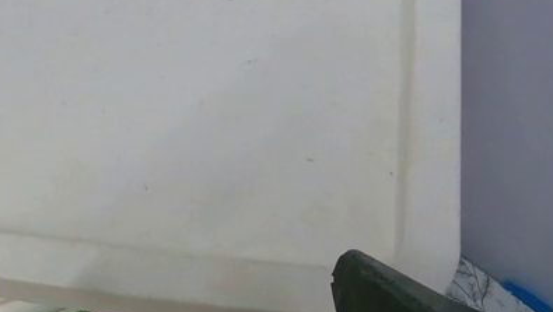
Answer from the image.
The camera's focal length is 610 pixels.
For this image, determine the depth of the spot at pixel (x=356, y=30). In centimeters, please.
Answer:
24.8
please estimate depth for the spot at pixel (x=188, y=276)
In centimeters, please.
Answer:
17.8
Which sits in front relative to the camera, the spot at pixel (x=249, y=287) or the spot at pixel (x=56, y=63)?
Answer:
spot at pixel (x=249, y=287)
